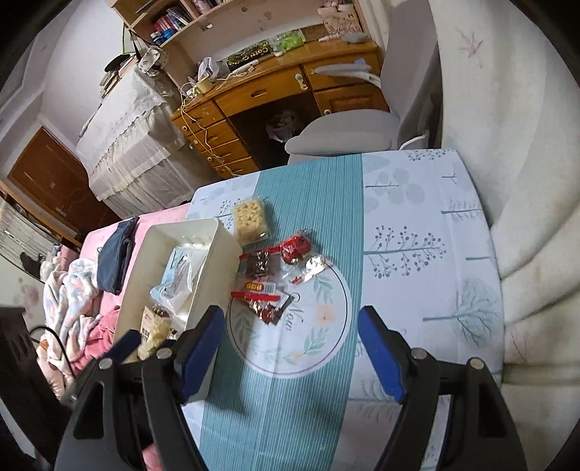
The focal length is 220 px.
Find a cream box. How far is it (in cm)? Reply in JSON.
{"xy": [220, 232], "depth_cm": 33.7}
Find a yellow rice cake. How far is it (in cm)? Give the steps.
Location: (250, 217)
Opposite edges: (234, 226), (266, 217)
Span in the image = √((266 - 234)² + (226 - 217)²) = 33 px
True span ≈ 6.2 cm
Depth = focal length × true span / span in the image = 220 × 6.2 / 33 = 41.3 cm
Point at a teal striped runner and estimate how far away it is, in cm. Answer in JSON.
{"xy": [318, 188], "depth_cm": 40.6}
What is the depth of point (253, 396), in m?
0.28
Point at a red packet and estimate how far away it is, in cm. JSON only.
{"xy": [296, 245], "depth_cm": 33.1}
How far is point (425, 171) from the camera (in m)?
0.33
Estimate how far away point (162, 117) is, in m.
1.07
